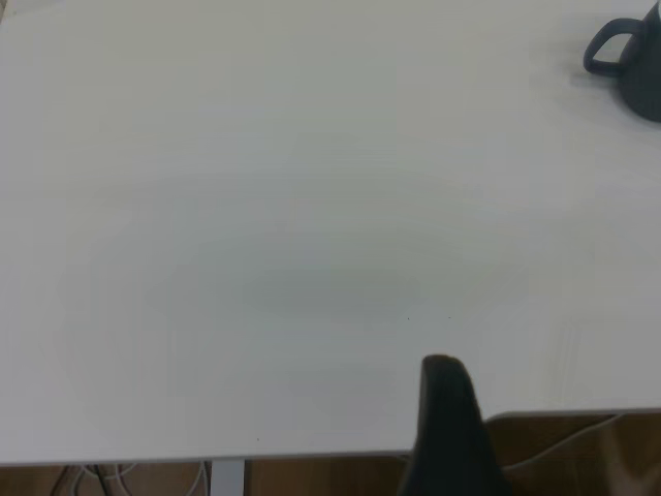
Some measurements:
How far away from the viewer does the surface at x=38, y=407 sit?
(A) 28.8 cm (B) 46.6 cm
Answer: (B) 46.6 cm
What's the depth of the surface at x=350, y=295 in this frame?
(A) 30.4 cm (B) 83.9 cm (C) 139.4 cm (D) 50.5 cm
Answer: (D) 50.5 cm
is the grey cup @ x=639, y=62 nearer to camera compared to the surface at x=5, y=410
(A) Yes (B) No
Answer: (B) No
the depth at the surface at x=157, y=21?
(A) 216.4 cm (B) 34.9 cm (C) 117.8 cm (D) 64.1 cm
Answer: (D) 64.1 cm
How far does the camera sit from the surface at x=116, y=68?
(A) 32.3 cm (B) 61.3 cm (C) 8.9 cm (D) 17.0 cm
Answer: (B) 61.3 cm
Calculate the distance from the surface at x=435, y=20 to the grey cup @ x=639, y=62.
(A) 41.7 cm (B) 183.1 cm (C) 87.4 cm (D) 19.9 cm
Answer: (D) 19.9 cm
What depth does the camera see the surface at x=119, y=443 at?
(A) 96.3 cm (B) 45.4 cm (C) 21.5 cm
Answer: (B) 45.4 cm
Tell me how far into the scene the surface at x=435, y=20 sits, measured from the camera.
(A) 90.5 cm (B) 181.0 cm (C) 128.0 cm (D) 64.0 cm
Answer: (D) 64.0 cm
